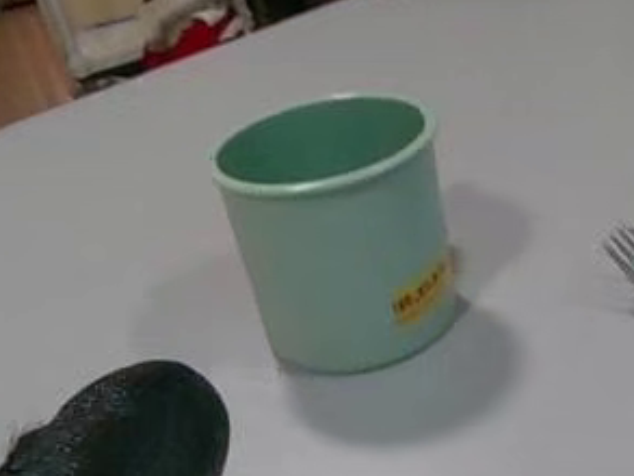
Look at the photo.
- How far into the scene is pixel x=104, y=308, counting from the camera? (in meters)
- 0.387 metres
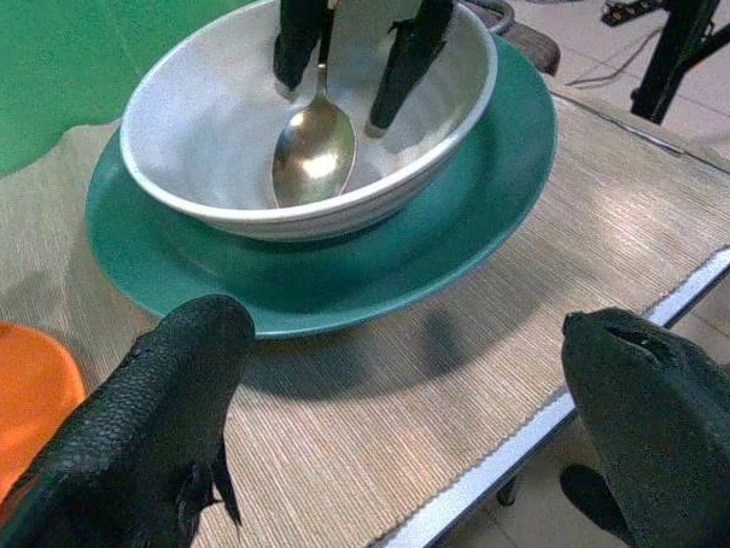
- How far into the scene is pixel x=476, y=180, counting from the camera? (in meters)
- 0.212 metres
